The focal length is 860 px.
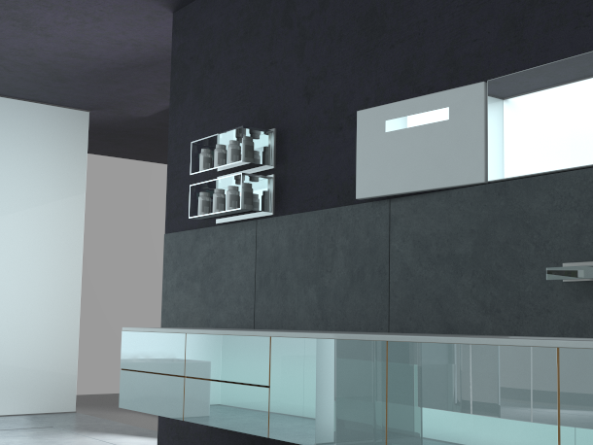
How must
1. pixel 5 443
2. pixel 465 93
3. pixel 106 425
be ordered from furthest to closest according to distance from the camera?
pixel 106 425
pixel 5 443
pixel 465 93

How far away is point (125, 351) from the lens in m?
6.02

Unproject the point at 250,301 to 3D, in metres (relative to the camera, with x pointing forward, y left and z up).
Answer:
(6.12, 0.33, -0.56)

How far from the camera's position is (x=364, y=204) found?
5.19 metres

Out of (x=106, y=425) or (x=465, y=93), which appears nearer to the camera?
(x=465, y=93)

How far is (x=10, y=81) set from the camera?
9.83 metres

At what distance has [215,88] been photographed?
22.4 ft

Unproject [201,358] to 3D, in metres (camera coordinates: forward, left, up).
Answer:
(5.16, 0.56, -0.81)

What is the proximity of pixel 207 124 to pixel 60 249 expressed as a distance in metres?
4.58

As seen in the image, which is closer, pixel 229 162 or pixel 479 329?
pixel 479 329

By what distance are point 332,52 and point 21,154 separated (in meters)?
6.11

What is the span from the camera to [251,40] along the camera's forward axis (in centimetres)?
644

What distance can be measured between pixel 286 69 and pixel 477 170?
205 centimetres

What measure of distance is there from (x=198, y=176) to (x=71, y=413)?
492 centimetres

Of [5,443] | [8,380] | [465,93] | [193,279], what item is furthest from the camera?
[8,380]

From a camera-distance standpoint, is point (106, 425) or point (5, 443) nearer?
point (5, 443)

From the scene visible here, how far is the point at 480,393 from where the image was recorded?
3.37 meters

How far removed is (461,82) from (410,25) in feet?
1.92

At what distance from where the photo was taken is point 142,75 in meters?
9.46

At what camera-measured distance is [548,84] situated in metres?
4.11

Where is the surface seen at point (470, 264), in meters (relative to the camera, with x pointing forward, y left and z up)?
(4.44, -0.91, -0.22)

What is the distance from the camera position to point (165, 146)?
13246 millimetres

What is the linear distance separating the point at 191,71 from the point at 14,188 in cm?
424
